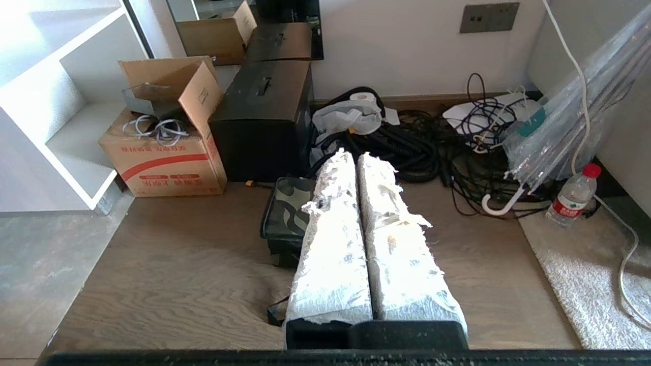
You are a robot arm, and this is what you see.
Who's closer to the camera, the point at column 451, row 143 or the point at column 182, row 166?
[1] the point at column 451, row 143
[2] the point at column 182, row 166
[2] the point at column 182, row 166
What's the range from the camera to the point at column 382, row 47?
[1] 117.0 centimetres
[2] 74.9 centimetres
[1] 117.0 centimetres
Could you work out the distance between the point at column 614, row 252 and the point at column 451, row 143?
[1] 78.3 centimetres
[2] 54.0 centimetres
[2] 54.0 centimetres
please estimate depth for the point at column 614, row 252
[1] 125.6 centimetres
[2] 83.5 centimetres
[2] 83.5 centimetres
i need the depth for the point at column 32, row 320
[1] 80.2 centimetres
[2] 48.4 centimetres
[1] 80.2 centimetres
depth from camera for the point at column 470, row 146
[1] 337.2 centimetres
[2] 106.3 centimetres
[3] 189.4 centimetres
[2] 106.3 centimetres
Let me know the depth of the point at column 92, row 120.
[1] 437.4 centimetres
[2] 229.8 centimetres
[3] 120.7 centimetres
[3] 120.7 centimetres
